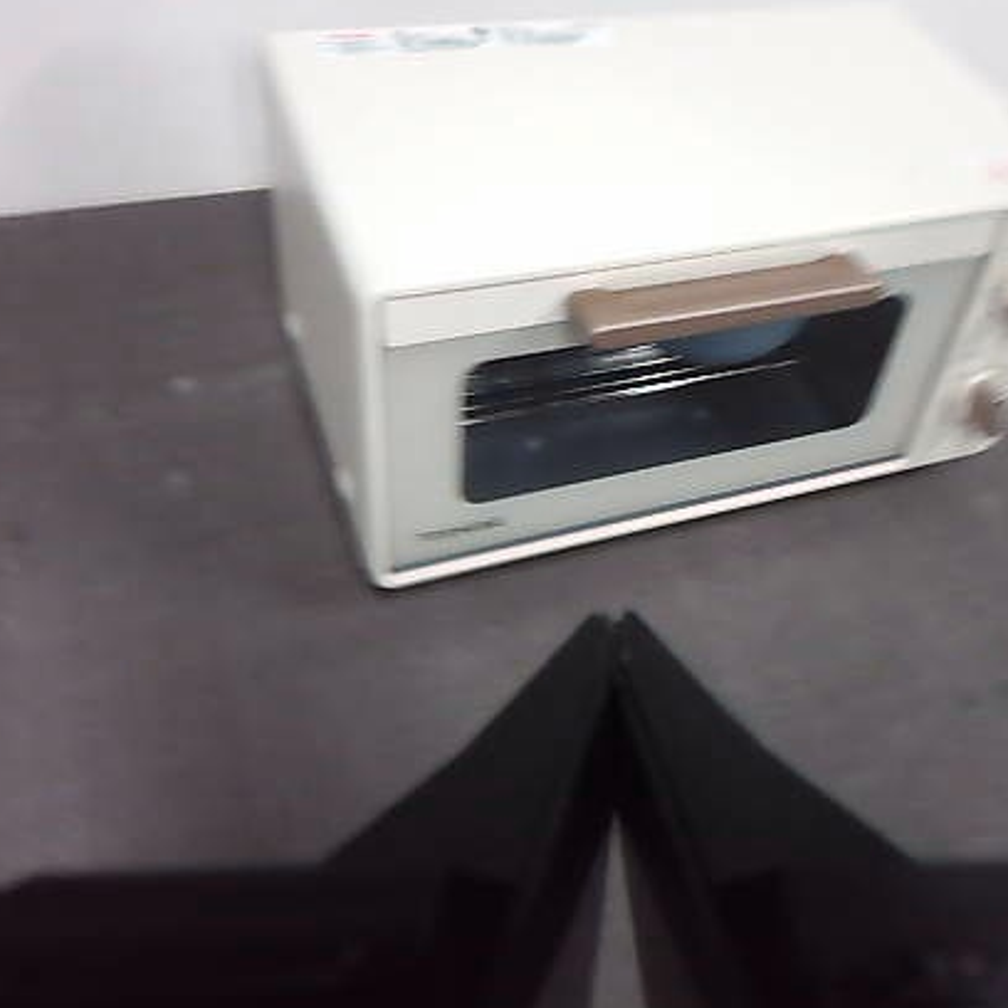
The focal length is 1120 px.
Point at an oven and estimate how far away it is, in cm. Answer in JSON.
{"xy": [668, 275], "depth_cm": 44.8}
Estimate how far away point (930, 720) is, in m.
0.543
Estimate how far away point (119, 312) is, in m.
0.670
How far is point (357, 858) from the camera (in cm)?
8.1
